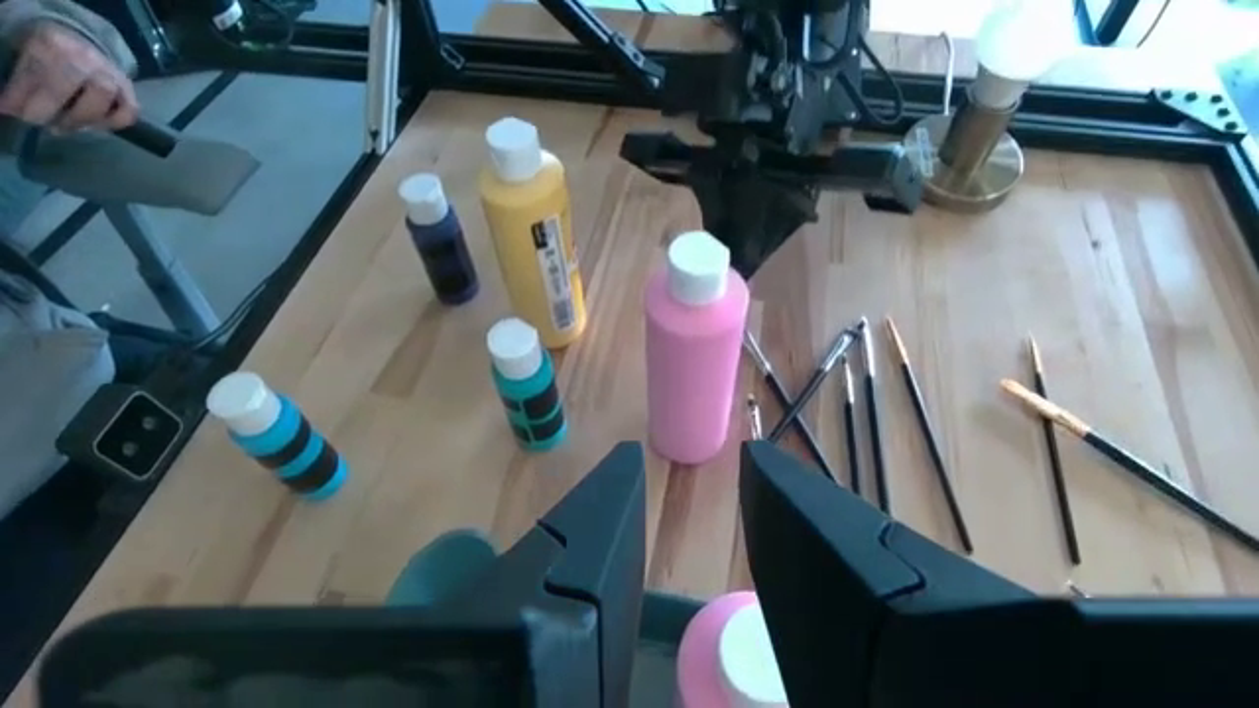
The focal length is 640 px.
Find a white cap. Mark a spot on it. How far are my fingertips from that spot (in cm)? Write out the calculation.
Where the fingertips would meet: pixel (704, 462), depth ≈ 10.9 cm
White cap: pixel (242, 402), depth ≈ 31.6 cm
Forward = object depth − fingertip depth = 31.6 − 10.9 = 20.7 cm
Right of the fingertips ≈ -21.1 cm
Down from the fingertips ≈ 0.6 cm
Total distance = √(forward² + right² + down²) = √(20.7² + (-21.1)² + 0.6²) = 29.6 cm
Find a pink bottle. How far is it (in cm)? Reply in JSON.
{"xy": [697, 292], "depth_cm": 28.2}
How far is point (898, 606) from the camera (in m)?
0.06
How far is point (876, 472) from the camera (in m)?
0.39
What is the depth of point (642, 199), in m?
0.54
